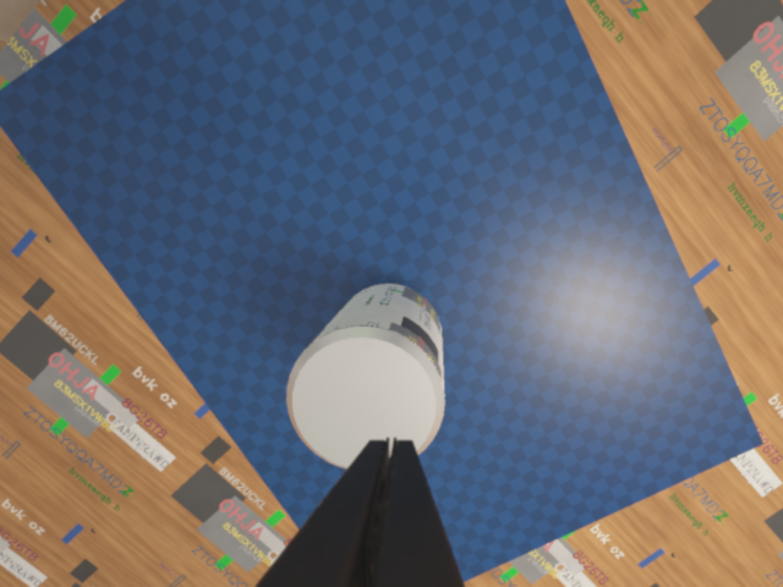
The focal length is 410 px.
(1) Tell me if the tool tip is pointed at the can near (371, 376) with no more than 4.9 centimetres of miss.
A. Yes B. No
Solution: A
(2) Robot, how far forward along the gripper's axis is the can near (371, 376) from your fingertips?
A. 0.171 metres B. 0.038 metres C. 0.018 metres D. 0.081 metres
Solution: D
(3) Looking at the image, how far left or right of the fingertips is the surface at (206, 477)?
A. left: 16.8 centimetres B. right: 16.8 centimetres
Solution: A
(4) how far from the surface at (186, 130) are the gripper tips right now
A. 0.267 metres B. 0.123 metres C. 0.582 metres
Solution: A
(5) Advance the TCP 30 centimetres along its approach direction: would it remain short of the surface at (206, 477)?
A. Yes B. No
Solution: B
